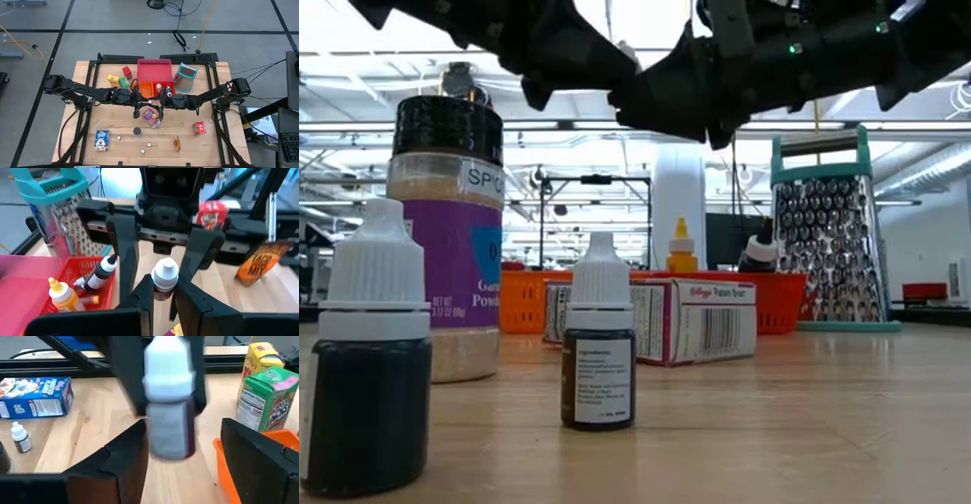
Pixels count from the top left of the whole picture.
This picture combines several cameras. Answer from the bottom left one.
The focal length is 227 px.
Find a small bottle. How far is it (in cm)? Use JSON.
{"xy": [168, 394], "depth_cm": 7.7}
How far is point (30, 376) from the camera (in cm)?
50.5
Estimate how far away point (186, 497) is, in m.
0.274
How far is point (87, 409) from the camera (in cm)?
42.2
